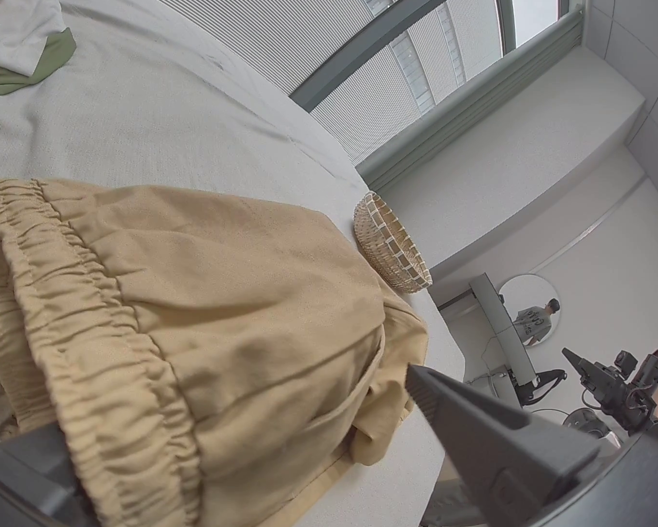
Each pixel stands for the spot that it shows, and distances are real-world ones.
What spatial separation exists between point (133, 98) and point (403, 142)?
1809 mm

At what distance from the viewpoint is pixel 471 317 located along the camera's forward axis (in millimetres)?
2315

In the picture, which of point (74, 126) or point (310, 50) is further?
point (310, 50)

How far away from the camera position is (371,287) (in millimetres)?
179

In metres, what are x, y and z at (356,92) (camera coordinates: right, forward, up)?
(0.191, 1.277, 0.985)

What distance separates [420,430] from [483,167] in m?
1.981

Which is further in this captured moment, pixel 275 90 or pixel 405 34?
pixel 405 34

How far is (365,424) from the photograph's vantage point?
17.9 cm

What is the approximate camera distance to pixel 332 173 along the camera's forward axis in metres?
0.747

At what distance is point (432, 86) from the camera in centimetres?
141.9

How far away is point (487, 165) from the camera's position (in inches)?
67.03

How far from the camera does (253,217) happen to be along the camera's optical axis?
15.5 centimetres

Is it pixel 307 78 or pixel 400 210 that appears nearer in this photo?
pixel 307 78

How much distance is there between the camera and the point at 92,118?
13.8 centimetres

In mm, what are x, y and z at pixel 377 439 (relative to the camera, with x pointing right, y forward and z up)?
(42, 176, -137)

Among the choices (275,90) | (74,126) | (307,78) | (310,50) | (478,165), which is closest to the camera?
(74,126)

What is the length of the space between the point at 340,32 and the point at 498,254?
2217 millimetres

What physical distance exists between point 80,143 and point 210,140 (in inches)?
6.97

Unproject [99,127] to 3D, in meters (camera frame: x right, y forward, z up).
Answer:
(-0.200, 0.143, 0.121)

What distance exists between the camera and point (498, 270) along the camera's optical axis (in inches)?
86.05

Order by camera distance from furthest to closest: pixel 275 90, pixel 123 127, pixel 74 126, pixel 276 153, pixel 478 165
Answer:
pixel 478 165 → pixel 275 90 → pixel 276 153 → pixel 123 127 → pixel 74 126

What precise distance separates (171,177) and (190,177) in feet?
0.079

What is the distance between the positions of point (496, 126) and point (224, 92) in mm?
2141
